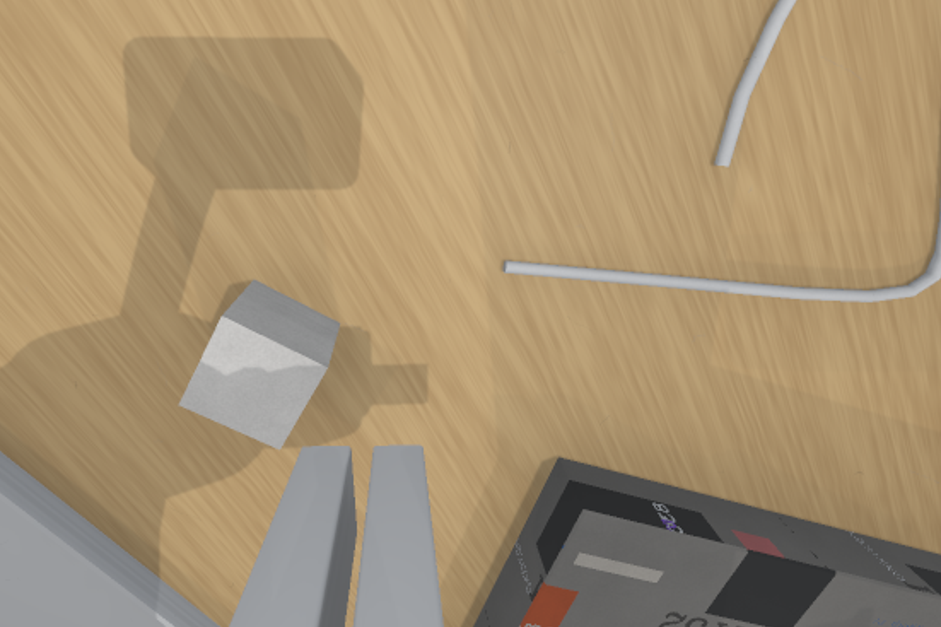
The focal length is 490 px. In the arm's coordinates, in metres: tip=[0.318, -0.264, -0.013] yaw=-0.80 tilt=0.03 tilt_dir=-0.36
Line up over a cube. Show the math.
Cube: at (262, 364)
Spot straight below the gripper: (377, 344)
Error right in the picture ~ -0.028 m
Error up in the picture ~ 0.009 m (as if seen from straight overhead; perspective puts the point's pixel below the landing spot)
Picture right, in the arm's axes = (cos(yaw), sin(yaw)) = (cos(-0.80), sin(-0.80)) = (0.697, -0.717)
Picture up, in the arm's axes = (-sin(yaw), cos(yaw)) = (0.717, 0.697)
Move = error right * picture right + error up * picture up = -0.028 * (0.697, -0.717) + 0.009 * (0.717, 0.697) = (-0.013, 0.026) m
Goal = tip + move = (0.318, -0.264) + (-0.013, 0.026) = (0.305, -0.238) m
Length of the move = sqrt((-0.013)**2 + 0.026**2) = 0.029 m
Lined up before the move (within 0.02 m)? 0.029 >= 0.02, so no
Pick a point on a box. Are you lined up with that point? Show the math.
Box: at (702, 607)
Spot straight below the gripper: (377, 344)
Error right in the picture ~ 0.104 m
Error up in the picture ~ -0.084 m
Picture right, in the arm's axes = (cos(yaw), sin(yaw)) = (cos(-0.80), sin(-0.80)) = (0.697, -0.717)
Picture up, in the arm's axes = (-sin(yaw), cos(yaw)) = (0.717, 0.697)
Move = error right * picture right + error up * picture up = 0.104 * (0.697, -0.717) + (-0.084) * (0.717, 0.697) = (0.012, -0.133) m
Goal = tip + move = (0.318, -0.264) + (0.012, -0.133) = (0.330, -0.397) m
Length of the move = sqrt(0.012**2 + (-0.133)**2) = 0.134 m
Lined up (within 0.02 m)? 0.134 >= 0.02, so no
